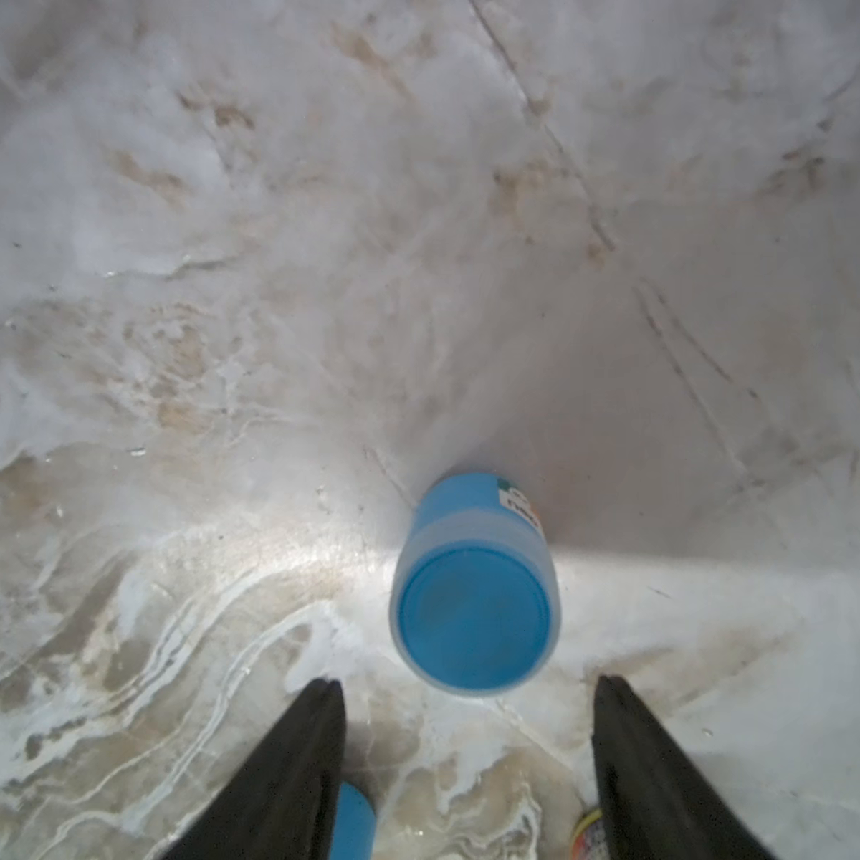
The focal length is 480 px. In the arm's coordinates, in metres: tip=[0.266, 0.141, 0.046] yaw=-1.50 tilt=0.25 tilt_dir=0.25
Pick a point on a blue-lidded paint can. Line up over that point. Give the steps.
Blue-lidded paint can: pixel (476, 595)
Going straight down, the gripper lands at: (472, 698)
Offset right in the picture ≈ 0.000 m
Offset up in the picture ≈ 0.021 m
Picture right, in the arm's axes = (cos(yaw), sin(yaw)) = (cos(-1.50), sin(-1.50)) = (0.071, -0.997)
Picture up, in the arm's axes = (-sin(yaw), cos(yaw)) = (0.997, 0.071)
Move = offset right × picture right + offset up × picture up = 0.000 × (0.071, -0.997) + 0.021 × (0.997, 0.071) = (0.021, 0.001) m
Goal = tip + move = (0.266, 0.141) + (0.021, 0.001) = (0.287, 0.142) m
Length of the move = √(0.021² + 0.001²) = 0.021 m
Lined up before the move (within 0.02 m)? 0.021 ≥ 0.02, so no
